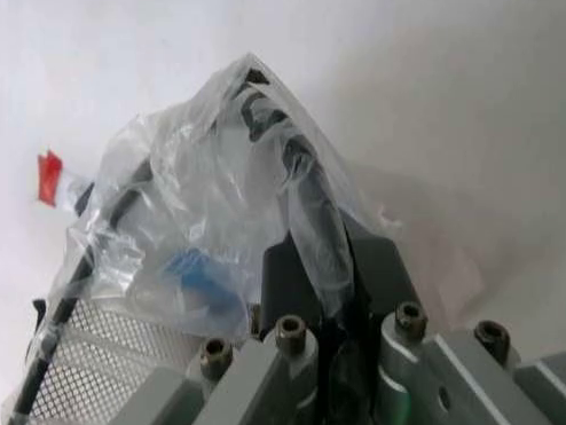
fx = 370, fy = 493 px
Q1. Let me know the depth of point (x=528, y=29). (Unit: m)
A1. Estimated at 0.325 metres.

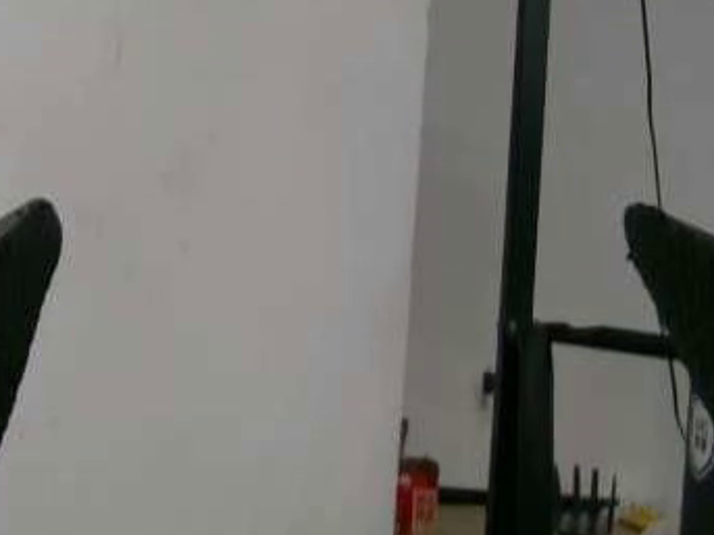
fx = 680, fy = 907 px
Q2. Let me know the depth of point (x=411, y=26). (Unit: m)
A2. Estimated at 0.565 metres.

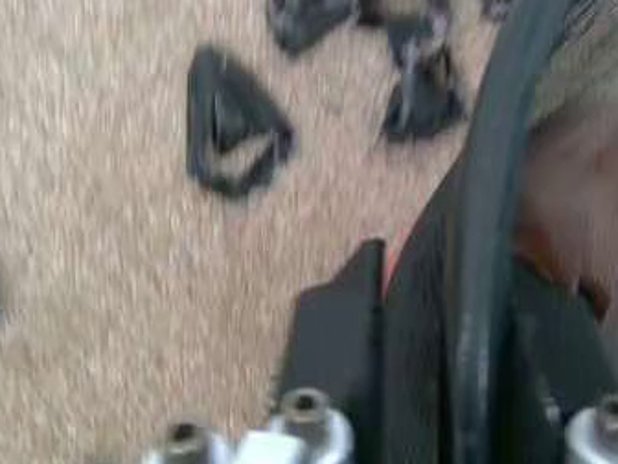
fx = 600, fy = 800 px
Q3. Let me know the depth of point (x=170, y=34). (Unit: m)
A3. Estimated at 0.349 metres.

